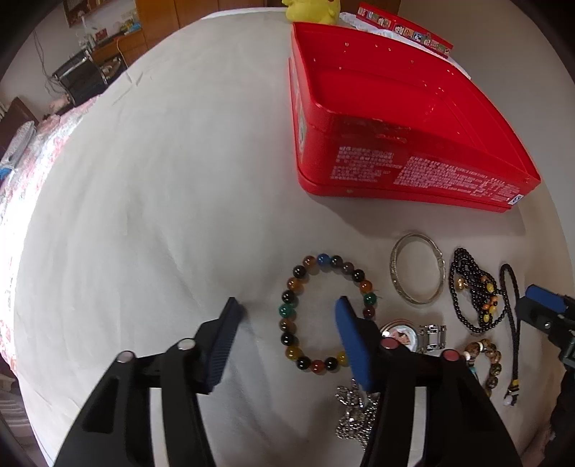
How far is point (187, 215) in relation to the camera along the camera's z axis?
139mm

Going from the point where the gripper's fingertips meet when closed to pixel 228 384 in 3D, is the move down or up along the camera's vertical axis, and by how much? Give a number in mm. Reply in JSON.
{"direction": "down", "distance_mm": 45}

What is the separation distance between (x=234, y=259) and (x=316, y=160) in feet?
0.25

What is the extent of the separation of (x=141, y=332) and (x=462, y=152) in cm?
23.0

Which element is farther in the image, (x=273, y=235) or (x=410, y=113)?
(x=410, y=113)

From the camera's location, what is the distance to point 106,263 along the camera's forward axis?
123 mm

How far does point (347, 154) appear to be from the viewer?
0.11 meters

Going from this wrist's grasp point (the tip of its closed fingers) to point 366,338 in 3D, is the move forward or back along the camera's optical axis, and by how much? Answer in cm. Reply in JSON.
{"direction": "back", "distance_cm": 5.1}

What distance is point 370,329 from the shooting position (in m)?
0.09

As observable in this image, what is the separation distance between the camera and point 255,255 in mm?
131

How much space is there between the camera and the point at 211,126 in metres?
0.17

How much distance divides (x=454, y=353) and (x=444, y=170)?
0.11 m

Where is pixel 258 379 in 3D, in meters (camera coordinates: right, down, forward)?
(-0.016, 0.075, 0.105)

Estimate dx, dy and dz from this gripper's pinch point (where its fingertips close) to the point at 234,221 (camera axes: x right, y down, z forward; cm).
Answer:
(-3.3, -4.9, 0.8)

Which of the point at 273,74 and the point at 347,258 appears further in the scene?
the point at 273,74

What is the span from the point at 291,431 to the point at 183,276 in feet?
0.38

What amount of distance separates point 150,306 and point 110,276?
44 mm

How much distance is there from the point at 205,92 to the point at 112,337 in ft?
0.83

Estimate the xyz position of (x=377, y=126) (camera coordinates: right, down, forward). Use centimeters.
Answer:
(4.4, -5.7, 8.9)

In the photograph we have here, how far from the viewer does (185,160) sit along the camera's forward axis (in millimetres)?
156

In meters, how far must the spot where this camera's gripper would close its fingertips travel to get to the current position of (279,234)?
0.04

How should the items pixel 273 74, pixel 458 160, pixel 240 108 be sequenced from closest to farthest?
1. pixel 458 160
2. pixel 240 108
3. pixel 273 74

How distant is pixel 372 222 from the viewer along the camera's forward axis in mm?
142

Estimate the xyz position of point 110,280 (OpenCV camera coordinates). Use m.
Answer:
(-0.127, 0.027, 0.119)

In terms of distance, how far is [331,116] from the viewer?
0.288ft

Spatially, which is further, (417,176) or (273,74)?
(273,74)

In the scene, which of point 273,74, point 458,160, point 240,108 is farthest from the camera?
point 273,74
